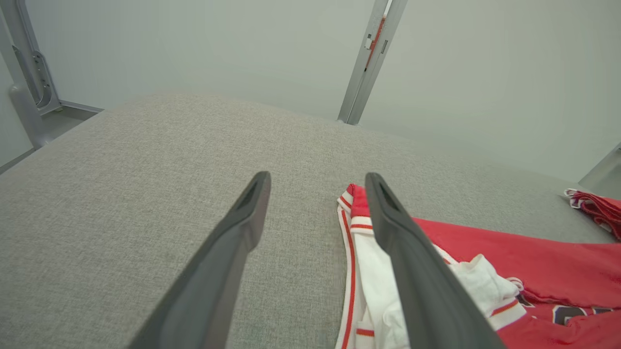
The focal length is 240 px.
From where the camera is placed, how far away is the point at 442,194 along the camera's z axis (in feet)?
1.090

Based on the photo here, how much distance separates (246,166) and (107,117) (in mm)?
229

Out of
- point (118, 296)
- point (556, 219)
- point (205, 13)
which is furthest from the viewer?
point (205, 13)

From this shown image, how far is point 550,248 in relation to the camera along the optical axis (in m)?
0.263

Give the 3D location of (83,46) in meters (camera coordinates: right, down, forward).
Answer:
(-0.699, -0.368, 0.686)

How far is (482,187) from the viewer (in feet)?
1.233

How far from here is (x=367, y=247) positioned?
221 millimetres

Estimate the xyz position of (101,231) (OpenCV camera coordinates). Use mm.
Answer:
(-174, 54, 189)

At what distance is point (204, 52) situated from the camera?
68.8 centimetres

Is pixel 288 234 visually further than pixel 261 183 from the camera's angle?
Yes

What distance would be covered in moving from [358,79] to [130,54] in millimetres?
700

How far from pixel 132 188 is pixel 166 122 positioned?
0.133 m

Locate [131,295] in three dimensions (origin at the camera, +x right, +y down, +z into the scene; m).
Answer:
(-0.127, 0.092, 0.161)

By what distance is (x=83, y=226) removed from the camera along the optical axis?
189mm

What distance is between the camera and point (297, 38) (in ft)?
2.147

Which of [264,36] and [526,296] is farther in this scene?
[264,36]

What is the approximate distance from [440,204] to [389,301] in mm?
174

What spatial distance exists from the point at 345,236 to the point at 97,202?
23.4 centimetres

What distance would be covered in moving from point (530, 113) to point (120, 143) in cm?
106.4

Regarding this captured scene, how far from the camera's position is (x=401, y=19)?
61.5cm

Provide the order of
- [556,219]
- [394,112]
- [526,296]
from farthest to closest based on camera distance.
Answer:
[394,112] > [556,219] > [526,296]

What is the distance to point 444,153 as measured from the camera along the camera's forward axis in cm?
46.0

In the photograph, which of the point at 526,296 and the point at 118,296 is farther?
the point at 526,296
